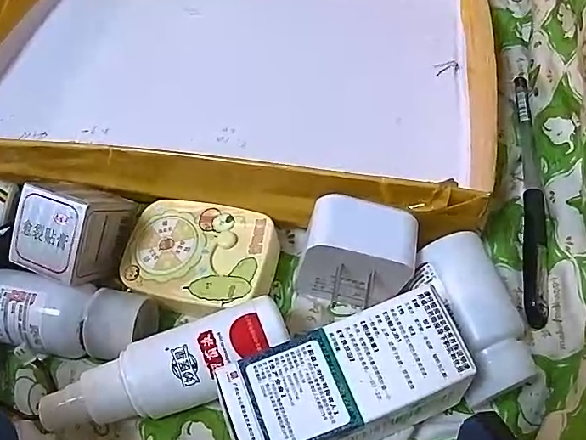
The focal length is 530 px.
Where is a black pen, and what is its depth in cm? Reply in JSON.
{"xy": [527, 199], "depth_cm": 21.4}
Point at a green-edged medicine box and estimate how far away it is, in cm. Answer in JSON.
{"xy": [340, 377], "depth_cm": 15.3}
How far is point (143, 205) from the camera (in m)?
0.235
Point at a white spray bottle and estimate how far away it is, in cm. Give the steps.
Location: (169, 369)
Edge pixels: (149, 336), (176, 413)
Apparent size = sqrt((176 - 149)**2 + (413 - 336)**2) = 82 px
True size ~ 2.9 cm
Distance from the camera = focal length * true size / apparent size = 530 * 2.9 / 82 = 18.7 cm
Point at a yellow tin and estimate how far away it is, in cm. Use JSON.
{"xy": [199, 254], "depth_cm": 21.3}
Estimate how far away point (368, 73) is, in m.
0.267
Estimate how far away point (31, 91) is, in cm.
30.9
